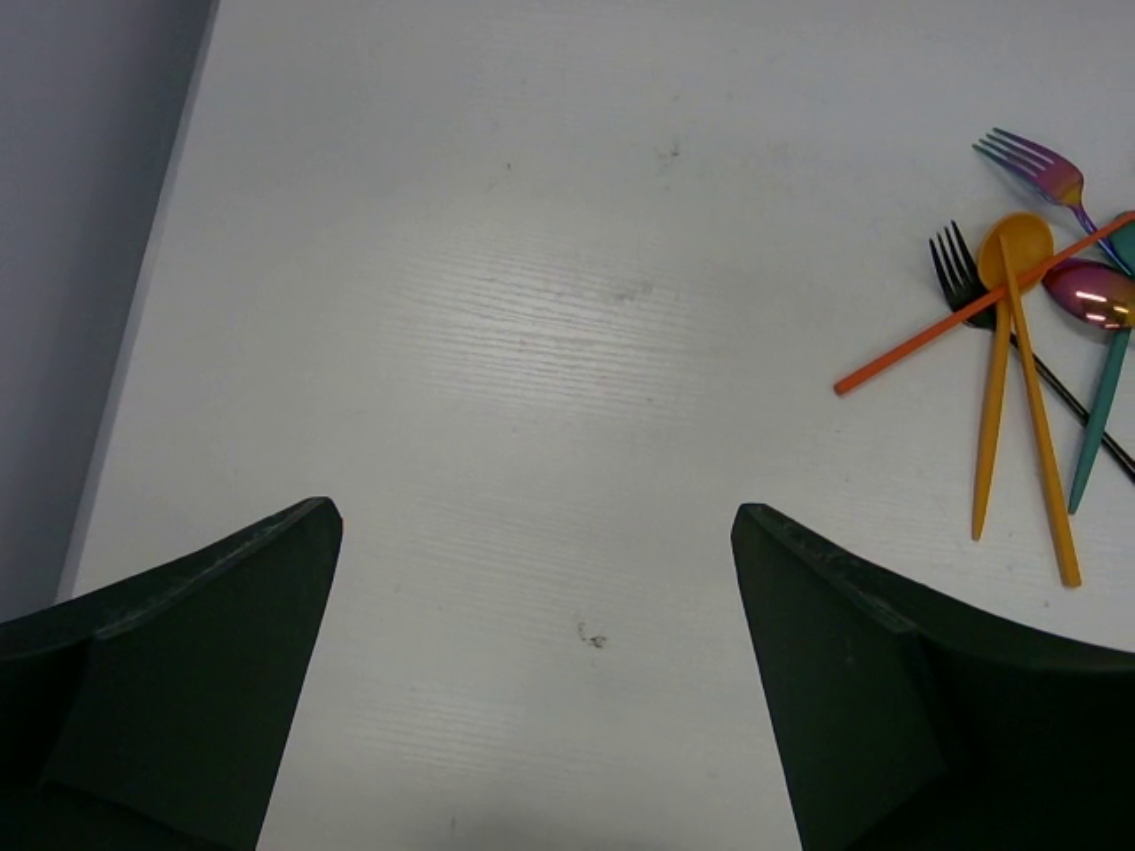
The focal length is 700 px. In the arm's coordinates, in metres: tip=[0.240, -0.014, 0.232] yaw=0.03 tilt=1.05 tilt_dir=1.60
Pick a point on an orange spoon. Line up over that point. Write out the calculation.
Orange spoon: pixel (995, 390)
Going straight down, the gripper lands at: (555, 540)
Error right in the picture ≈ 0.232 m
Error up in the picture ≈ 0.078 m
Picture right, in the arm's axes = (cos(yaw), sin(yaw)) = (cos(0.03), sin(0.03)) = (1.000, 0.030)
Picture up, in the arm's axes = (-sin(yaw), cos(yaw)) = (-0.030, 1.000)
Move = error right * picture right + error up * picture up = 0.232 * (1.000, 0.030) + 0.078 * (-0.030, 1.000) = (0.230, 0.085) m
Goal = tip + move = (0.240, -0.014) + (0.230, 0.085) = (0.470, 0.071) m
Distance to move = sqrt(0.230^2 + 0.085^2) = 0.245 m
Lined up before moving (within 0.02 m)? 0.245 >= 0.02, so no
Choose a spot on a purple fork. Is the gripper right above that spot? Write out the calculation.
Purple fork: pixel (1047, 172)
Going straight down, the gripper lands at: (555, 540)
Error right in the picture ≈ 0.266 m
Error up in the picture ≈ 0.196 m
Picture right, in the arm's axes = (cos(yaw), sin(yaw)) = (cos(0.03), sin(0.03)) = (1.000, 0.030)
Picture up, in the arm's axes = (-sin(yaw), cos(yaw)) = (-0.030, 1.000)
Move = error right * picture right + error up * picture up = 0.266 * (1.000, 0.030) + 0.196 * (-0.030, 1.000) = (0.260, 0.204) m
Goal = tip + move = (0.240, -0.014) + (0.260, 0.204) = (0.500, 0.190) m
Distance to move = sqrt(0.260^2 + 0.204^2) = 0.330 m
Lined up (within 0.02 m)? 0.330 >= 0.02, so no
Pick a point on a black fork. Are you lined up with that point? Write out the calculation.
Black fork: pixel (958, 270)
Going straight down, the gripper lands at: (555, 540)
Error right in the picture ≈ 0.218 m
Error up in the picture ≈ 0.145 m
Picture right, in the arm's axes = (cos(yaw), sin(yaw)) = (cos(0.03), sin(0.03)) = (1.000, 0.030)
Picture up, in the arm's axes = (-sin(yaw), cos(yaw)) = (-0.030, 1.000)
Move = error right * picture right + error up * picture up = 0.218 * (1.000, 0.030) + 0.145 * (-0.030, 1.000) = (0.214, 0.152) m
Goal = tip + move = (0.240, -0.014) + (0.214, 0.152) = (0.454, 0.138) m
Distance to move = sqrt(0.214^2 + 0.152^2) = 0.262 m
Lined up (within 0.02 m)? 0.262 >= 0.02, so no
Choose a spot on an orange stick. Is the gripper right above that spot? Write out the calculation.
Orange stick: pixel (956, 320)
Going straight down, the gripper lands at: (555, 540)
Error right in the picture ≈ 0.213 m
Error up in the picture ≈ 0.115 m
Picture right, in the arm's axes = (cos(yaw), sin(yaw)) = (cos(0.03), sin(0.03)) = (1.000, 0.030)
Picture up, in the arm's axes = (-sin(yaw), cos(yaw)) = (-0.030, 1.000)
Move = error right * picture right + error up * picture up = 0.213 * (1.000, 0.030) + 0.115 * (-0.030, 1.000) = (0.210, 0.121) m
Goal = tip + move = (0.240, -0.014) + (0.210, 0.121) = (0.450, 0.107) m
Distance to move = sqrt(0.210^2 + 0.121^2) = 0.242 m
Lined up (within 0.02 m)? 0.242 >= 0.02, so no
